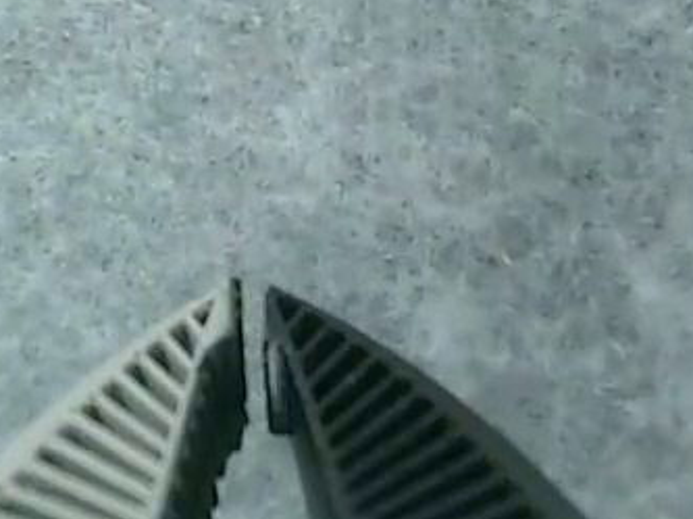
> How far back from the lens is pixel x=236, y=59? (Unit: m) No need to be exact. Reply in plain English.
From the viewpoint of this photo, pixel x=236, y=59 is 0.17 meters away.
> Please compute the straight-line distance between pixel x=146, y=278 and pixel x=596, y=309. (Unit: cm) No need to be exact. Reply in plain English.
Straight-line distance, pixel x=146, y=278 to pixel x=596, y=309: 8 centimeters.
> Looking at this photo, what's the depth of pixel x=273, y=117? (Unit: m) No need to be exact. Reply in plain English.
Pixel x=273, y=117 sits 0.17 meters from the camera.
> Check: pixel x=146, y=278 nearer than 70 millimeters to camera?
no
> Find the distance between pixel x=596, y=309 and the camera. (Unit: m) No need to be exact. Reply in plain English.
The depth of pixel x=596, y=309 is 0.18 meters.
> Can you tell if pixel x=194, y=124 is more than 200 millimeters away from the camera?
no
